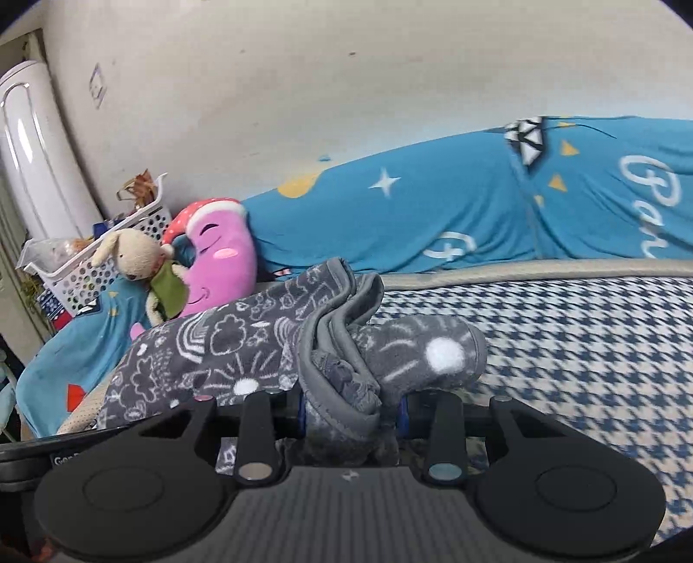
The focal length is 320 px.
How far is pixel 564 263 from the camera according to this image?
317 millimetres

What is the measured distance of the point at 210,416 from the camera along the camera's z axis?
7.8 cm

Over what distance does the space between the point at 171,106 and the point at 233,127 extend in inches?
9.85

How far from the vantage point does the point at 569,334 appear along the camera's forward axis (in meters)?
0.25

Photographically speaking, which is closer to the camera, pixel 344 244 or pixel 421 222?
pixel 421 222

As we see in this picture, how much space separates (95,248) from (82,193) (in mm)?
905

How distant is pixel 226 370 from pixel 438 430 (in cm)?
14.6

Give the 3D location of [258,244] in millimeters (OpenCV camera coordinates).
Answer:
(-183, -110, 618)

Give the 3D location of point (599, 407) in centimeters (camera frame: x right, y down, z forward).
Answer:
(19.5, 8.4, 18.5)

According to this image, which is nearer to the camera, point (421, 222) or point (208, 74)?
point (421, 222)

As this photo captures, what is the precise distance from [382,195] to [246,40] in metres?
0.43

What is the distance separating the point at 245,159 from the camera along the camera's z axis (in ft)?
2.09

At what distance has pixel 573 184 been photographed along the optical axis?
0.29 metres

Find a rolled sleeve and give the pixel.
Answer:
[433, 351]

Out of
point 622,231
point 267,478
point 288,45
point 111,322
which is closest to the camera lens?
point 267,478

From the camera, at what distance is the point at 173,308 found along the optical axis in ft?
1.94

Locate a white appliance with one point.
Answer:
[39,143]

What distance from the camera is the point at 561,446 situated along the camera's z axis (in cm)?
5.5

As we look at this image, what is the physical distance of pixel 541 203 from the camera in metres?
0.32
